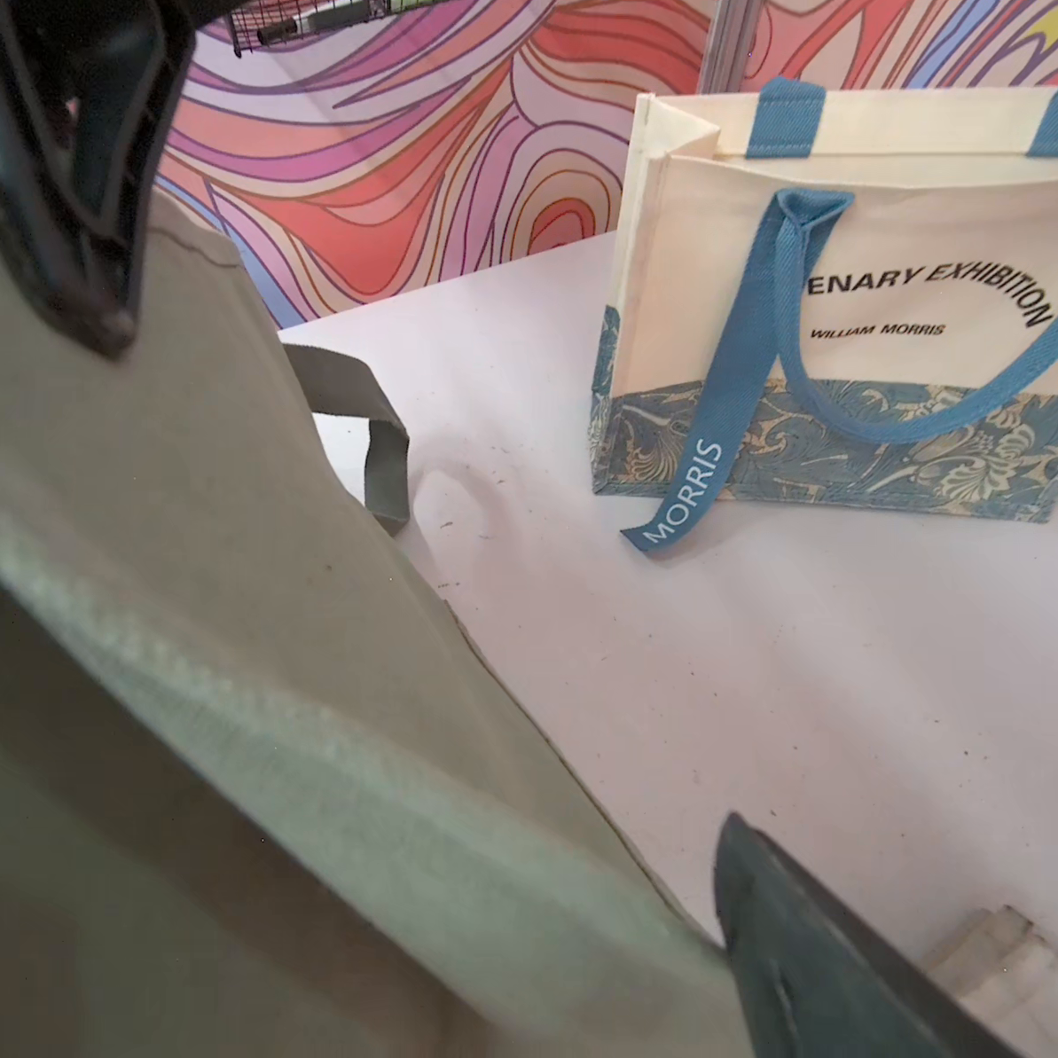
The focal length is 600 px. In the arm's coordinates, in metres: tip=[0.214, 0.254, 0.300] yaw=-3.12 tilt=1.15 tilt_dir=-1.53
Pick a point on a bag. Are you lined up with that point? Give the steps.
Bag: at (920, 279)
Spot straight below the gripper: (466, 994)
Error right in the picture ≈ 0.284 m
Error up in the picture ≈ 0.323 m
Picture right, in the arm's axes = (cos(yaw), sin(yaw)) = (cos(-3.12), sin(-3.12)) = (-1.000, -0.022)
Picture up, in the arm's axes = (-sin(yaw), cos(yaw)) = (0.022, -1.000)
Move = error right × picture right + error up × picture up = 0.284 × (-1.000, -0.022) + 0.323 × (0.022, -1.000) = (-0.277, -0.329) m
Target = tip + move = (0.214, 0.254) + (-0.277, -0.329) = (-0.063, -0.075) m
Distance to move = √((-0.277)² + (-0.329)²) = 0.430 m
Lined up (within 0.02 m)? 0.430 ≥ 0.02, so no
